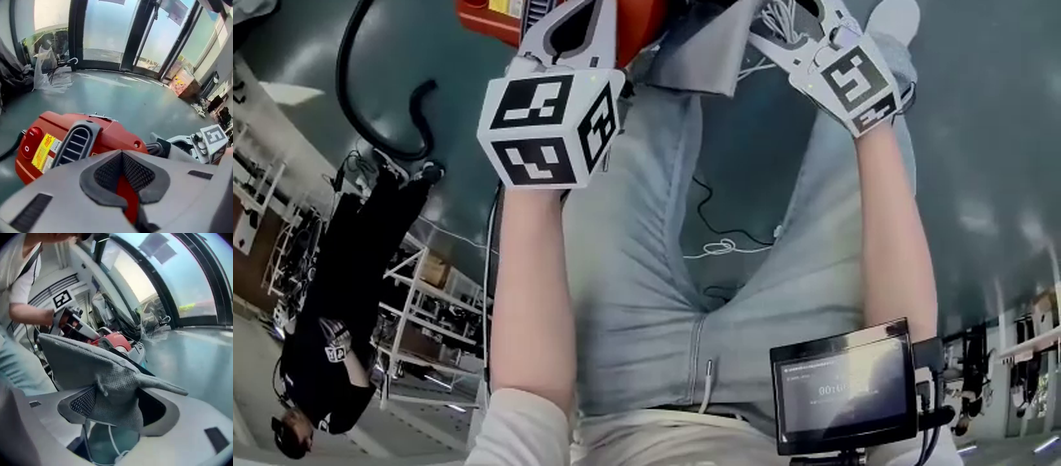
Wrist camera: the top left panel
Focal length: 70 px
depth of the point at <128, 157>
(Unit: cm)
8.9 cm
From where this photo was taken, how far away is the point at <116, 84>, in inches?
33.2 in
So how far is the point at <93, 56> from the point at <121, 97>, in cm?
74.6 cm
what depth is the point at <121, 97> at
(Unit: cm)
72.3 cm
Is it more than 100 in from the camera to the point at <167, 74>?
no
